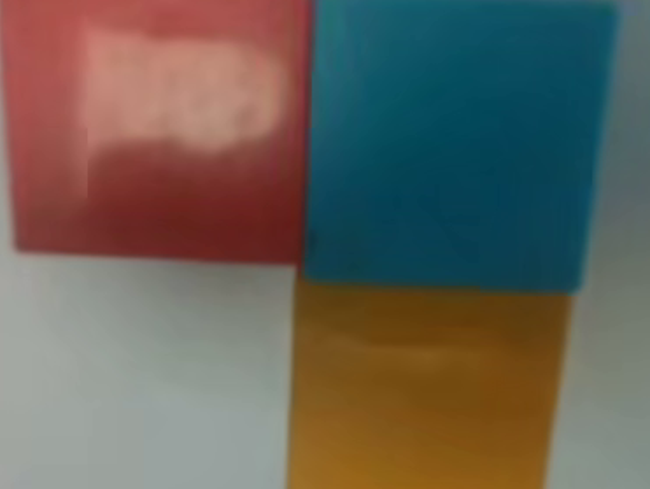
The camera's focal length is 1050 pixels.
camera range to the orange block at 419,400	15 centimetres
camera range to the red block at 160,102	14 centimetres
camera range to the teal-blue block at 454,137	14 centimetres
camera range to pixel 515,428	16 centimetres
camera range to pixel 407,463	16 centimetres
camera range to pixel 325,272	15 centimetres
